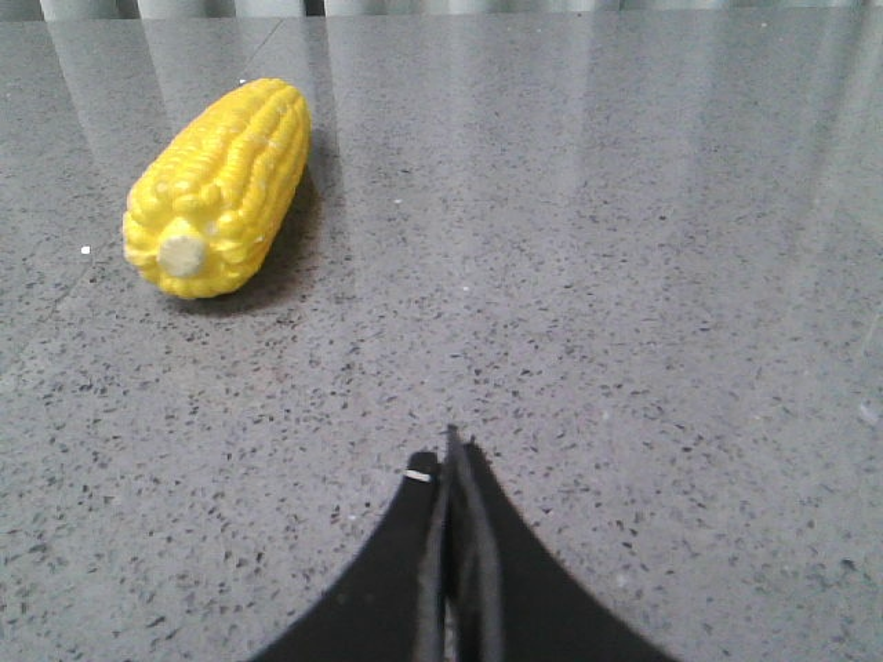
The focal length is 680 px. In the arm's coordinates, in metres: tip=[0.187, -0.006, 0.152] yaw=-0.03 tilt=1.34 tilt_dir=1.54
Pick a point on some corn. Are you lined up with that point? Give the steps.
Corn: at (207, 207)
Going straight down, the gripper lands at: (465, 647)
Offset right in the image ≈ -0.076 m
Offset up in the image ≈ 0.122 m
Image right, in the arm's axes = (cos(yaw), sin(yaw)) = (cos(-0.03), sin(-0.03)) = (1.000, -0.030)
Image up, in the arm's axes = (-sin(yaw), cos(yaw)) = (0.030, 1.000)
Move = offset right × image right + offset up × image up = -0.076 × (1.000, -0.030) + 0.122 × (0.030, 1.000) = (-0.072, 0.124) m
Target = tip + move = (0.187, -0.006) + (-0.072, 0.124) = (0.115, 0.118) m
Length of the move = √((-0.072)² + 0.124²) = 0.143 m
Lined up (within 0.02 m)? 0.143 ≥ 0.02, so no
